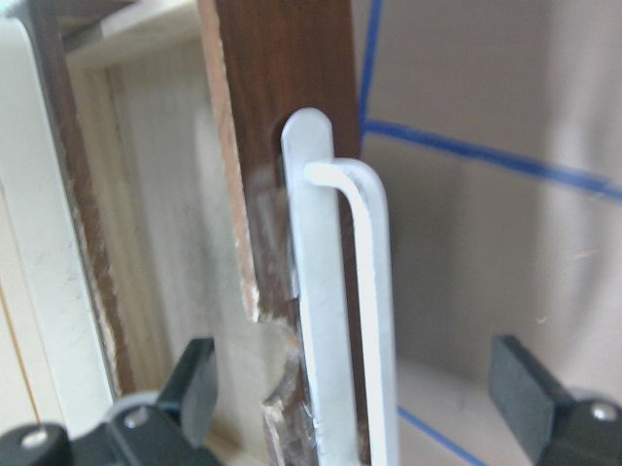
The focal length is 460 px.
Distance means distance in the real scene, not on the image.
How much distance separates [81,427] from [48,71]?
192 millimetres

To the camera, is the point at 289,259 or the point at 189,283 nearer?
the point at 289,259

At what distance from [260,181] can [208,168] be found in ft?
0.442

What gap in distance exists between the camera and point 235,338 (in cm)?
32.3

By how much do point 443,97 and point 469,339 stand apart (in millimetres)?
175

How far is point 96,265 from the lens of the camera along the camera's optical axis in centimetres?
24.5

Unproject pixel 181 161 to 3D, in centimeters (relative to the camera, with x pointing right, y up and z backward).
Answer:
(-9.0, 4.6, -29.7)

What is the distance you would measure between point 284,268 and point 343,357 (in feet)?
0.167

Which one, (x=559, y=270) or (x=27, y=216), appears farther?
(x=559, y=270)

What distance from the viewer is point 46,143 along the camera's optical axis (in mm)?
226

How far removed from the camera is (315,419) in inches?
7.77

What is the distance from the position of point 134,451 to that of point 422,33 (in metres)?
0.292

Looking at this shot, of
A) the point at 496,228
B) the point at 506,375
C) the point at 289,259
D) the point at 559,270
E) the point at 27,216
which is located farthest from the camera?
the point at 496,228

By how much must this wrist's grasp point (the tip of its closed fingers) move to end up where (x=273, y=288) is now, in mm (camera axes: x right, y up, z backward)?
(-29, 17, -15)

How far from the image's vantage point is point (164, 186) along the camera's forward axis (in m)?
0.312

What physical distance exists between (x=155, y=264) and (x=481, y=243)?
0.761 feet

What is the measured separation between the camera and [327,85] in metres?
0.178

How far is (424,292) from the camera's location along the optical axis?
353 mm

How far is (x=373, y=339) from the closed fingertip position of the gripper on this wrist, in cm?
2.4

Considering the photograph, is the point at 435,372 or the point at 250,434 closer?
the point at 250,434

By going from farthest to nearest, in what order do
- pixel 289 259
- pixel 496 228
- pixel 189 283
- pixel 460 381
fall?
1. pixel 460 381
2. pixel 189 283
3. pixel 496 228
4. pixel 289 259

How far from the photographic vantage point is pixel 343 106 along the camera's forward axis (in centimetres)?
18.4

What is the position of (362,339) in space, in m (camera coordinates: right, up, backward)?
(0.019, -0.045, -0.190)

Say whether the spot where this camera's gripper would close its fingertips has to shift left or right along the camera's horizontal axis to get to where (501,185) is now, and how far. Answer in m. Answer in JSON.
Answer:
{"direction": "right", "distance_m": 0.105}

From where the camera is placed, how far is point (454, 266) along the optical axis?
12.96 inches

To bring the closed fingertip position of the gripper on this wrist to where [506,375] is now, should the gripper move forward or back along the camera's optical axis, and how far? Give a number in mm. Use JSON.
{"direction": "back", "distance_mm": 31}

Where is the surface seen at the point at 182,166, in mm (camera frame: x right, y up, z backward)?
(-90, 43, -298)
